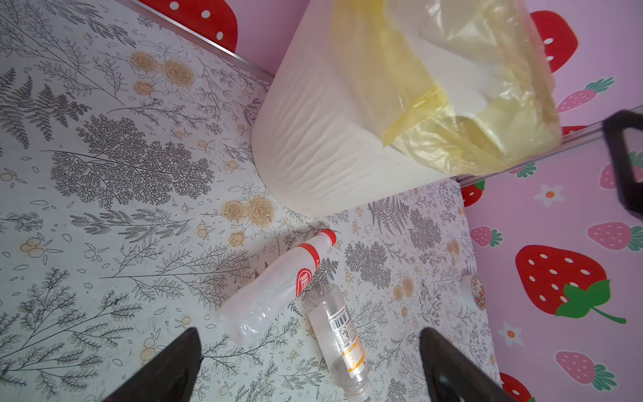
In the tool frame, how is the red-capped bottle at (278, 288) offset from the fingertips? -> left 1.5 inches, down 4.3 inches, forward 5.6 inches
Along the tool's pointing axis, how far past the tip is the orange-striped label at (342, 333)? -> 5.7 inches
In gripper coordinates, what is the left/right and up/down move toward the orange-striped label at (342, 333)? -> right 1.7 inches, down 7.5 inches
